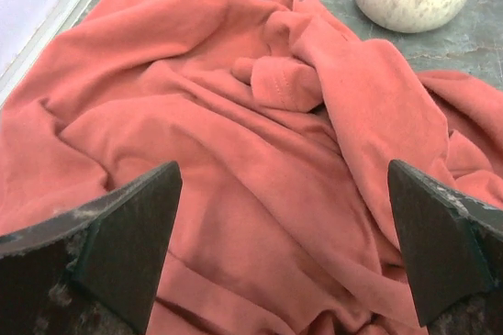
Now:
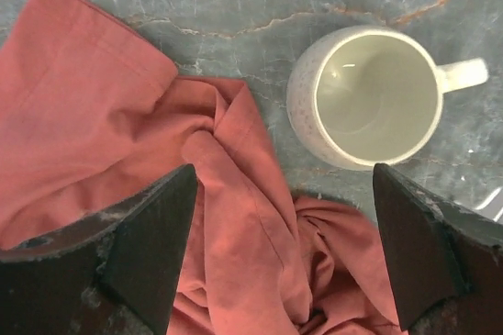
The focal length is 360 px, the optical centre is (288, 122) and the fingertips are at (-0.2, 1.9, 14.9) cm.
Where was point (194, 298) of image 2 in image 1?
[287, 120]
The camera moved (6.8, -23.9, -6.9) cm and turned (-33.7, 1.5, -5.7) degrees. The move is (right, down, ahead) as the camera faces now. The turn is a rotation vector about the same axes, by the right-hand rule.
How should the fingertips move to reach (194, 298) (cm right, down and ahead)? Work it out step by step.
Same point in image 1: (287, 120)
Lens distortion: small
With the camera's turn undone = (287, 120) rotated by (33.7, -1.5, 5.7) degrees = (289, -121)
Parallax in y = -121 − 298 = -419 px
Pixels from centre = -121 − 122 = -243 px
Depth = (focal length × move down − pixels from centre × move ahead) / parallax = (360 × (-23.9) − (-243) × (-6.9)) / (-419) = (-8604 − 1676.7) / (-419) = -10280.7 / (-419) = 24.5 cm
Right of the camera ≈ -6.5 cm
Down from the camera ≈ 12.2 cm
Offset = (right, down, depth) − fingertips = (-6.5, 12.2, 24.5) − (-0.2, 1.9, 14.9) = (-6.3, 10.3, 9.6) cm
Would closing now pinch that exact spot? no
